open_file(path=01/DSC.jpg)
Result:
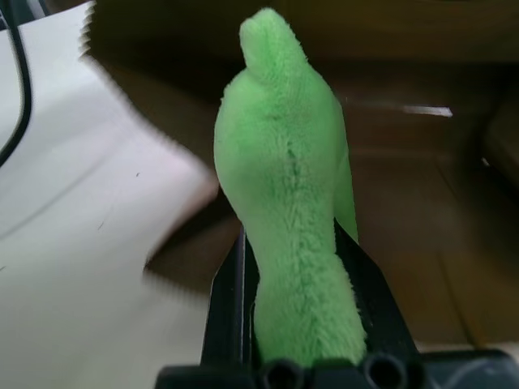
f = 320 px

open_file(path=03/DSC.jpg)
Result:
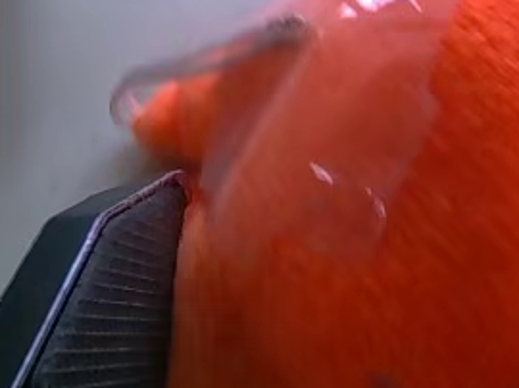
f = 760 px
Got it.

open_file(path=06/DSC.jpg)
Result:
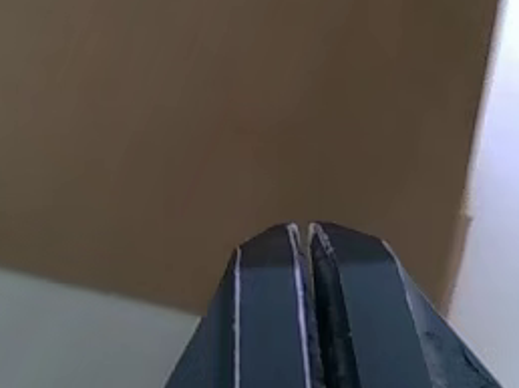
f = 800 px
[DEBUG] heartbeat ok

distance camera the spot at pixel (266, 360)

About 6.9 cm

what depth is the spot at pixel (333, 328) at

About 7.2 cm

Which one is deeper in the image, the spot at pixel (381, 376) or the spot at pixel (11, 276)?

The spot at pixel (11, 276)

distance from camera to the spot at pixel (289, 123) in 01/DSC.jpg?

About 7.1 cm

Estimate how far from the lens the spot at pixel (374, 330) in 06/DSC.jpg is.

About 7.0 cm

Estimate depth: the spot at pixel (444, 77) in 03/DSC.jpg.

About 8.1 cm

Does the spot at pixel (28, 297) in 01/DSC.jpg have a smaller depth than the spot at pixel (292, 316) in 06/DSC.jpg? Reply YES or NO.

NO

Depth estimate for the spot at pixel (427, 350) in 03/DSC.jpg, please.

About 8.0 cm

